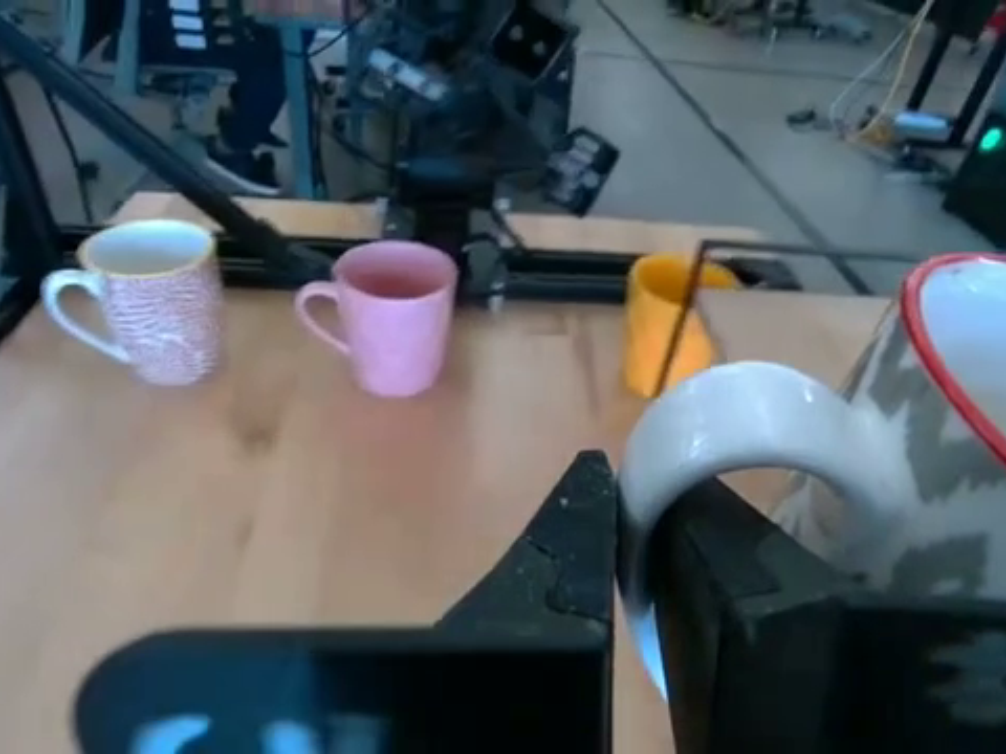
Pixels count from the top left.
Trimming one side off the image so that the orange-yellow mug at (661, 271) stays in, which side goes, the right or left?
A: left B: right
A: left

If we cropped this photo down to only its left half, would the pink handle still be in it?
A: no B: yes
B: yes

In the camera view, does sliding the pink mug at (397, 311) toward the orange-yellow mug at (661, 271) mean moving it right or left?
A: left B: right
B: right

